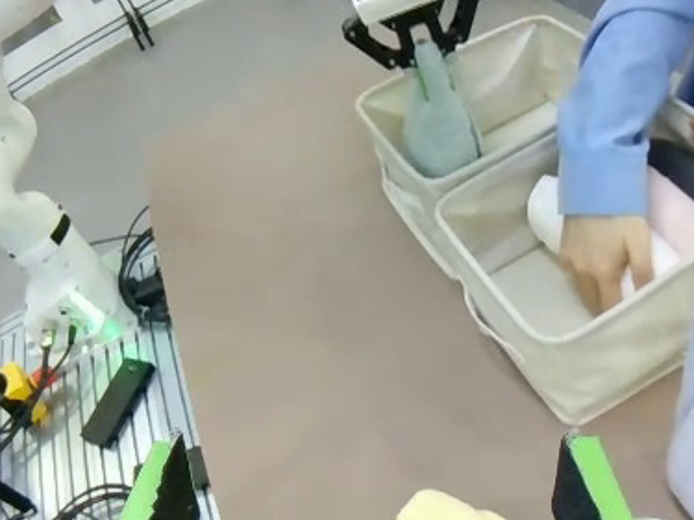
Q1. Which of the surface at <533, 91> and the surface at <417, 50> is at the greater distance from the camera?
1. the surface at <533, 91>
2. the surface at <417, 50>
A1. 1

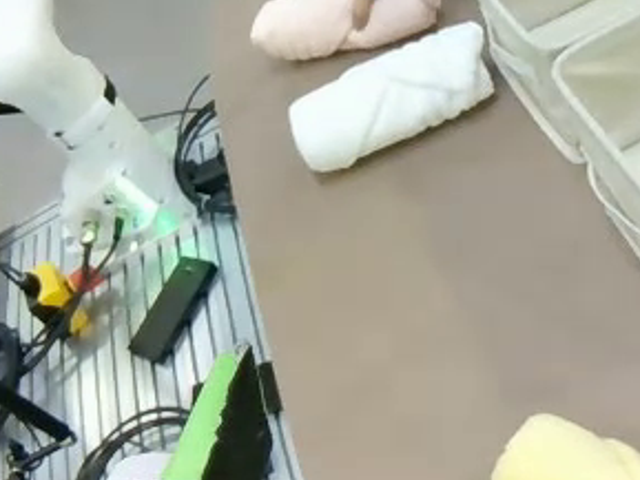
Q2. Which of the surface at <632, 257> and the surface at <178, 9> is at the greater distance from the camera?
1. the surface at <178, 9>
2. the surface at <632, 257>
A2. 1

